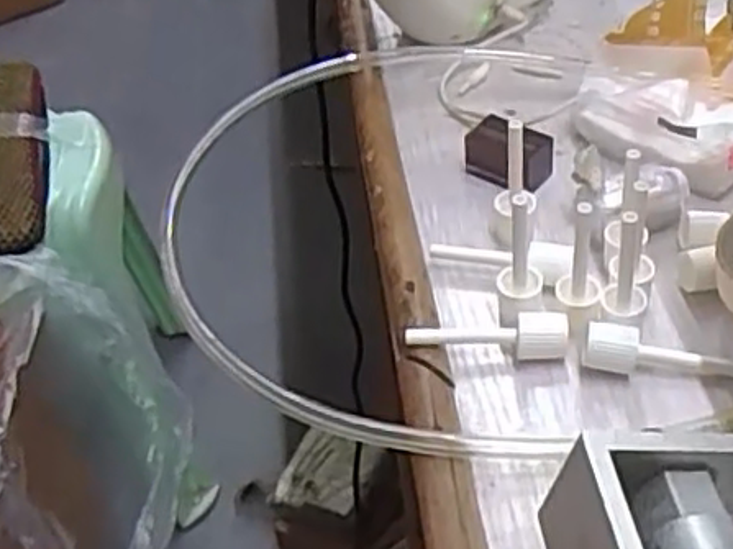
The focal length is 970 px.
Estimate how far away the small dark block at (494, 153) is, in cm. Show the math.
Opposite edges: (463, 153), (553, 153)
True span ~ 4.5 cm
Apparent span = 553 - 463 = 90 px
Distance from the camera = focal length * true span / apparent span = 970 * 4.5 / 90 = 48.5 cm
